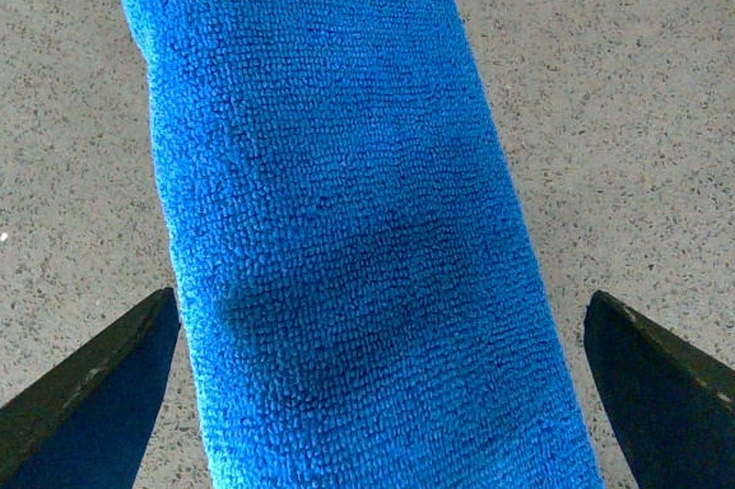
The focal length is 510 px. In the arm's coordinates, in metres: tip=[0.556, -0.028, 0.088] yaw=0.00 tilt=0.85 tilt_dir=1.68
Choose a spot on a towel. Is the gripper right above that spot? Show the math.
Towel: pixel (378, 361)
Spot straight below the gripper: (375, 317)
Offset right in the picture ≈ 0.001 m
Offset up in the picture ≈ -0.009 m
Picture right, in the arm's axes = (cos(yaw), sin(yaw)) = (cos(0.00), sin(0.00)) = (1.000, 0.000)
Picture up, in the arm's axes = (-sin(yaw), cos(yaw)) = (0.000, 1.000)
Move = offset right × picture right + offset up × picture up = 0.001 × (1.000, 0.000) + (-0.009) × (0.000, 1.000) = (0.001, -0.009) m
New position = tip + move = (0.556, -0.028) + (0.001, -0.009) = (0.557, -0.037) m
Distance to move = √(0.001² + (-0.009)²) = 0.009 m
Lined up (within 0.02 m)? 0.009 < 0.02, so yes
